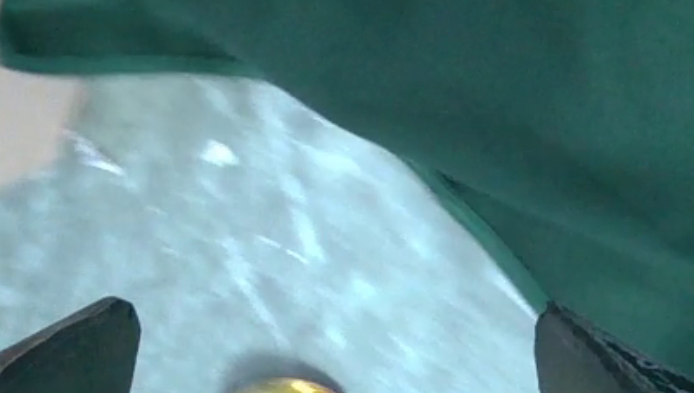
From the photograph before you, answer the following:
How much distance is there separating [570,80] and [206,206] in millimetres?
186

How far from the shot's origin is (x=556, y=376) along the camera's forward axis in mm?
129

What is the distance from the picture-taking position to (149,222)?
1.292 feet

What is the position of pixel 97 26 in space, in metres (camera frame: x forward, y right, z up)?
(0.292, -0.096, 0.065)

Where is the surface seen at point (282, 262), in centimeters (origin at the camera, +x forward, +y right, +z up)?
(36.5, -3.1, -3.2)

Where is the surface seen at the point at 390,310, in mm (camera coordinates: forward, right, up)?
(346, 20, -53)

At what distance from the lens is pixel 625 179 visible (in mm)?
289

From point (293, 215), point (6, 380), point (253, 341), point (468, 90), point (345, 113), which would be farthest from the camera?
point (253, 341)

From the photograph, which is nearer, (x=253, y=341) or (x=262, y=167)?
(x=262, y=167)

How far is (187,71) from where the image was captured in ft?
1.069

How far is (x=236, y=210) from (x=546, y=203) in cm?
15.0

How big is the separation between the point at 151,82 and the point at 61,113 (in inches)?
1.93

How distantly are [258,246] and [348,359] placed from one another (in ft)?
0.231

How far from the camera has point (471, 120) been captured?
1.016ft

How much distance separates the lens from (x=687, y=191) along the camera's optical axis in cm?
28.0

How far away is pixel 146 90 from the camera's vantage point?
1.229ft

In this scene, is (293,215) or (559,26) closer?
(559,26)

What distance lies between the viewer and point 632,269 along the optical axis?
0.970 feet

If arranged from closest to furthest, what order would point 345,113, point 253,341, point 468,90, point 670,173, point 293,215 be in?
1. point 670,173
2. point 468,90
3. point 345,113
4. point 293,215
5. point 253,341

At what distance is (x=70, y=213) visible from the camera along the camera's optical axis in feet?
1.365

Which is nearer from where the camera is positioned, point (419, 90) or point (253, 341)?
point (419, 90)

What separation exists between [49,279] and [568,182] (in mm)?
300
